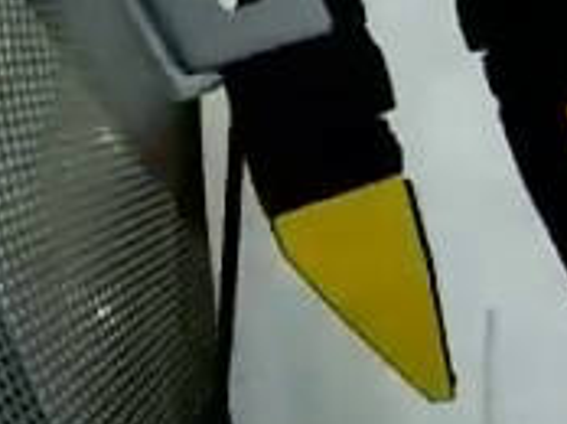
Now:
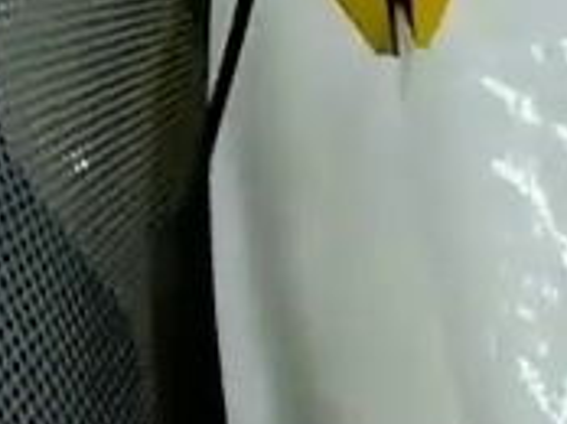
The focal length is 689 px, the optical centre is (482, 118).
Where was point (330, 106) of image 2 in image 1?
[358, 364]
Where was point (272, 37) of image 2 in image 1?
[283, 292]
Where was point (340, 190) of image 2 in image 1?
out of view
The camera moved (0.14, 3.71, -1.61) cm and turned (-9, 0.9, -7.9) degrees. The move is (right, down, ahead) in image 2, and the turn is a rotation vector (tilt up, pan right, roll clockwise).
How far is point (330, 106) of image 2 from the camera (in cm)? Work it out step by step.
Same point in image 1: (358, 364)
Lens distortion: too large to triangulate
Estimated depth ≈ 20.2 cm
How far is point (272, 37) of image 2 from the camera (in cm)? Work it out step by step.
Same point in image 1: (283, 292)
Lens distortion: too large to triangulate
Estimated depth ≈ 20.8 cm
